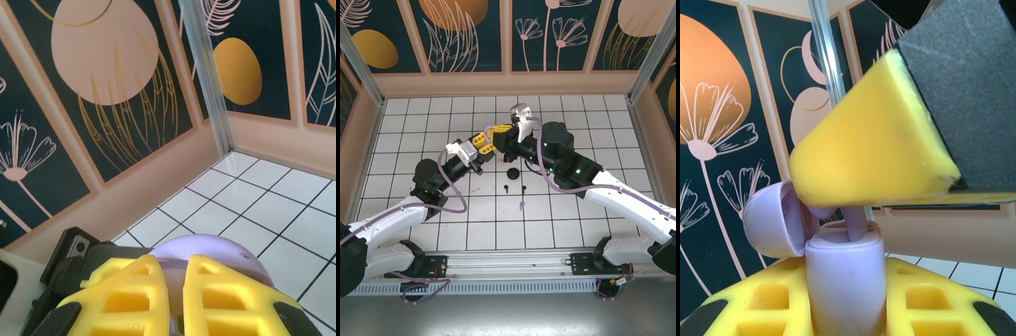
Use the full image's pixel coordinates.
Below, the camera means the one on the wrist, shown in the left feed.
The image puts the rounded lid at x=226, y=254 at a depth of 92 mm.
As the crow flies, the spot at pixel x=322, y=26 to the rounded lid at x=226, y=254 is 568 mm.
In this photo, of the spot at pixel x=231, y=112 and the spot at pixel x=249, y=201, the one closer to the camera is the spot at pixel x=249, y=201.
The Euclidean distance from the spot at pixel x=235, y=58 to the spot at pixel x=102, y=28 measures 332 mm.
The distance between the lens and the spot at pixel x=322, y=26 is 504 mm.
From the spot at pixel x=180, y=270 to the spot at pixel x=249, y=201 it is 588 mm.
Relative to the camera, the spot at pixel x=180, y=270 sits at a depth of 92 mm.
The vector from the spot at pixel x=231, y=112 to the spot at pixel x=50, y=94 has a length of 499 mm.
